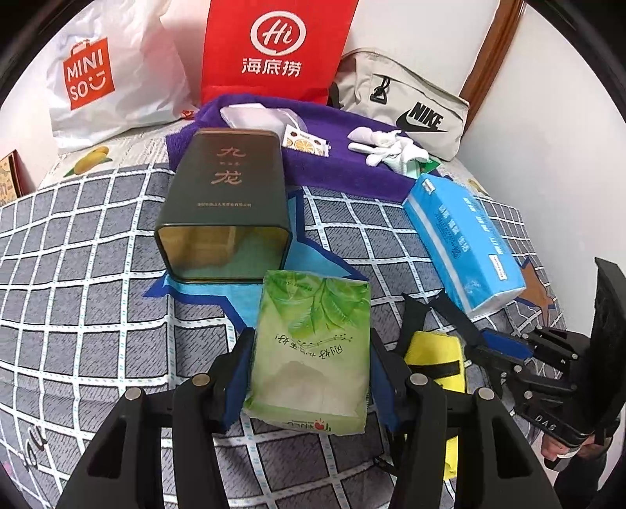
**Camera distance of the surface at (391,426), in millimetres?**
around 67 mm

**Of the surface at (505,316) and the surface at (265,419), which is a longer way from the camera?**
the surface at (505,316)

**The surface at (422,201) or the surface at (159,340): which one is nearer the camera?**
the surface at (159,340)

